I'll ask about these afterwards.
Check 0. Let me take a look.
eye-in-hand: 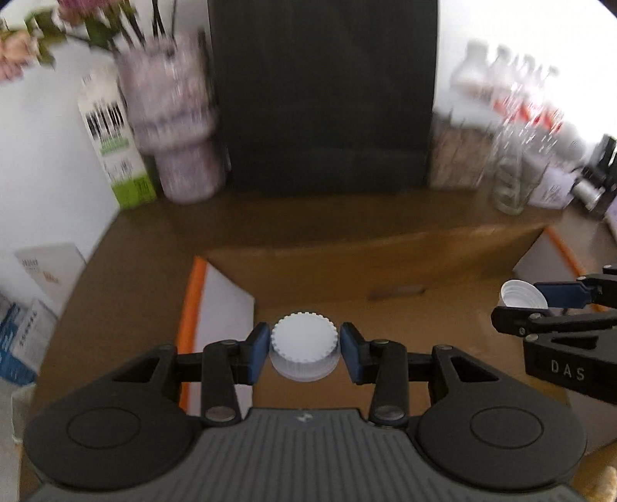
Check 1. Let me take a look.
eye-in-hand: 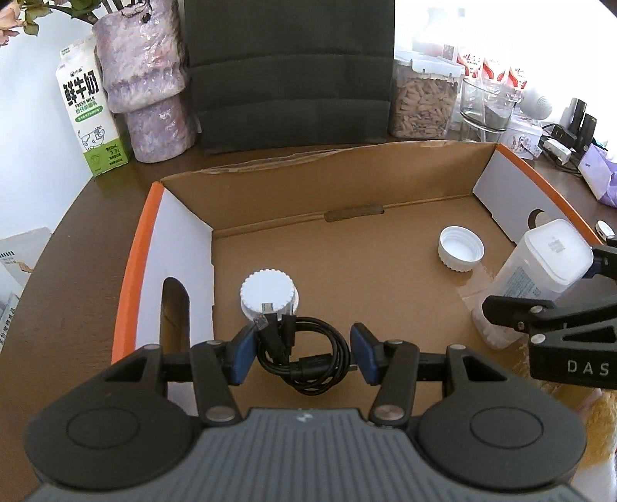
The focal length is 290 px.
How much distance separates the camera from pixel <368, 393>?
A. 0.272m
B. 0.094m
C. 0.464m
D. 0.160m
D
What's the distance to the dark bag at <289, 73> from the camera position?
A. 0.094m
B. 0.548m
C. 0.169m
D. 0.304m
D
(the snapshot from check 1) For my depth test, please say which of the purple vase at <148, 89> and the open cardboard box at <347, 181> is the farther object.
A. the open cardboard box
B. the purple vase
B
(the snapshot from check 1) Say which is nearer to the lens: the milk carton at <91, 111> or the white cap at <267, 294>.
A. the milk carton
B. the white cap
B
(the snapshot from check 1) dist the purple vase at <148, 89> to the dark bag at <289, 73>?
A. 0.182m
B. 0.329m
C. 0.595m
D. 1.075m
A
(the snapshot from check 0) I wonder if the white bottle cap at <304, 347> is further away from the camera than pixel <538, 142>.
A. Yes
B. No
B
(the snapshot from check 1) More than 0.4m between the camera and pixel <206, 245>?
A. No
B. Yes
A
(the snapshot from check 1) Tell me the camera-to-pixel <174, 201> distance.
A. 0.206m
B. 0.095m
A
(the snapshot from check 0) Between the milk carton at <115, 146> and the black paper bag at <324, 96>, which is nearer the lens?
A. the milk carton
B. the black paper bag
B
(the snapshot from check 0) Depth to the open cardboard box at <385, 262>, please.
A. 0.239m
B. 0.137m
A
